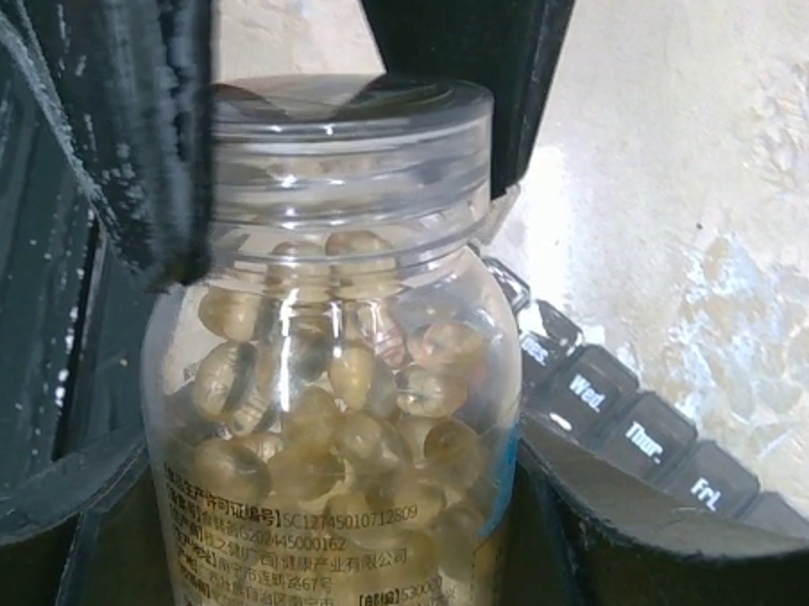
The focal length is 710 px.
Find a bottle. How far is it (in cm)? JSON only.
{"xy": [333, 383], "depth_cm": 8.0}
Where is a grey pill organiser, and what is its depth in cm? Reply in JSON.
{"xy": [584, 395], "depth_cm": 28.4}
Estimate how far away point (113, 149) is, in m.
0.06
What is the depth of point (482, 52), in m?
0.09
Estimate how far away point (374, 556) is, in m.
0.08
